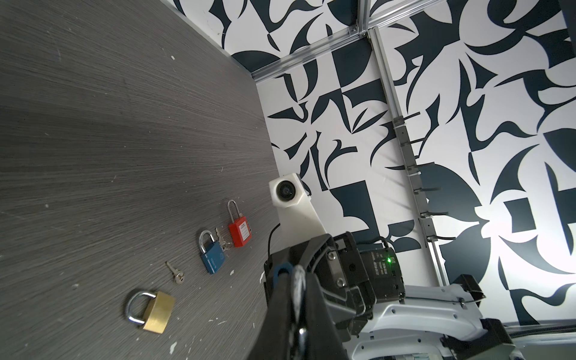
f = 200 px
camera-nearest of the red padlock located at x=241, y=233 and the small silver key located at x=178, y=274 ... small silver key
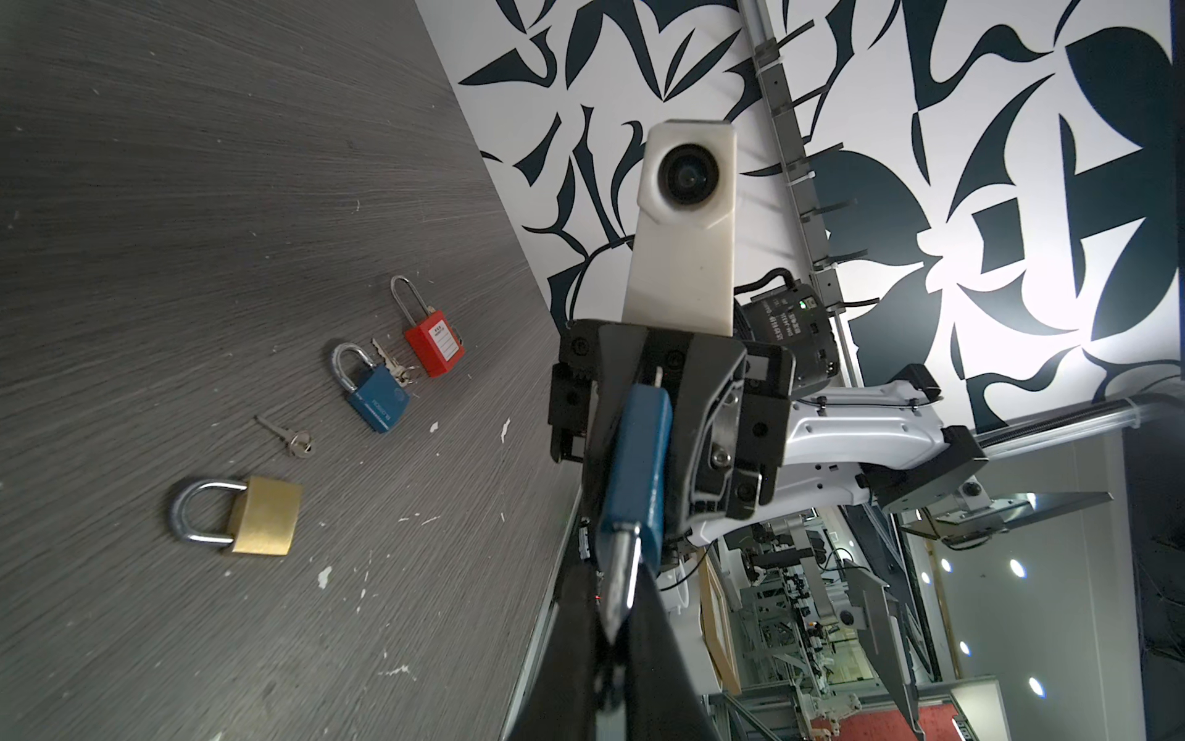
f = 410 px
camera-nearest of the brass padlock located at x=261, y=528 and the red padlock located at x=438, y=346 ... brass padlock
